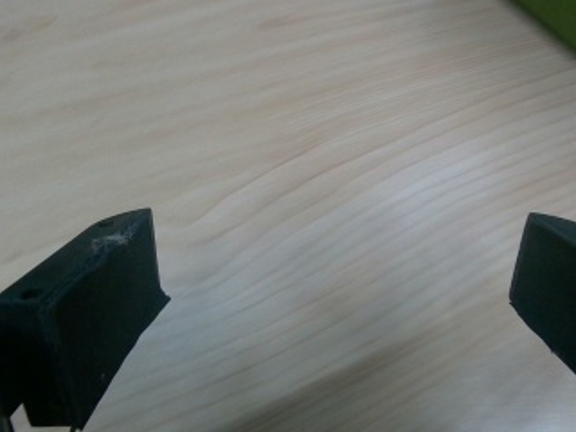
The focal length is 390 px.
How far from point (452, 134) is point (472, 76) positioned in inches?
1.66

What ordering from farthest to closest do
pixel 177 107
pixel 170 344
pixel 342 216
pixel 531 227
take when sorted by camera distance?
pixel 177 107, pixel 342 216, pixel 170 344, pixel 531 227

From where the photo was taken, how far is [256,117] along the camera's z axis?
185 mm

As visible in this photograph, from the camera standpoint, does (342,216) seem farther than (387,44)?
No

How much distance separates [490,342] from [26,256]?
0.564 feet

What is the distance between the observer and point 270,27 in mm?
219

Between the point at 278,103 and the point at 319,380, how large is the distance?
126 mm

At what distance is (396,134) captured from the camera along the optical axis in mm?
178

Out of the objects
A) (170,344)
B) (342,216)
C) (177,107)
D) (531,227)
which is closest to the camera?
(531,227)

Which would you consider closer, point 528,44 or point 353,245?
point 353,245

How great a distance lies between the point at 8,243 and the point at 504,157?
0.208 m

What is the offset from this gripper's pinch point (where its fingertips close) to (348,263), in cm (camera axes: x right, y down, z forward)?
(1.0, 1.0, 3.3)

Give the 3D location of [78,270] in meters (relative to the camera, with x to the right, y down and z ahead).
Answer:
(-0.033, 0.009, 0.062)

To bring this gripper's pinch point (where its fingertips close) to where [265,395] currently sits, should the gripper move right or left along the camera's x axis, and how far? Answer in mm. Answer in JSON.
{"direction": "left", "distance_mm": 20}

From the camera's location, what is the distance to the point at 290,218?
15.7cm

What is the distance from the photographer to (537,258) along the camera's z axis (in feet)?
0.248

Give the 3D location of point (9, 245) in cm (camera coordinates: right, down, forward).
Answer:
(-10.8, 1.2, 15.3)

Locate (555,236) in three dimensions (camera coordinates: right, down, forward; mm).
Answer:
(50, 4, 71)

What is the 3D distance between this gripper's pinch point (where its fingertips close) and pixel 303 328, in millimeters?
39

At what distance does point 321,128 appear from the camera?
0.180 m

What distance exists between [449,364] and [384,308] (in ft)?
0.089

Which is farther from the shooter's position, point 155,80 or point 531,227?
point 155,80

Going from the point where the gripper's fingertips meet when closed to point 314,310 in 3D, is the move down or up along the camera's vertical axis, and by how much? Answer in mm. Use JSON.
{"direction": "down", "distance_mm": 26}

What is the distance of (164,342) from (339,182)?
9.1 centimetres

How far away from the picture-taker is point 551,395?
120 millimetres

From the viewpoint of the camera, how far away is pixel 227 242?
0.153 meters

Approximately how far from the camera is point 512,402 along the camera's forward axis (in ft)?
0.394
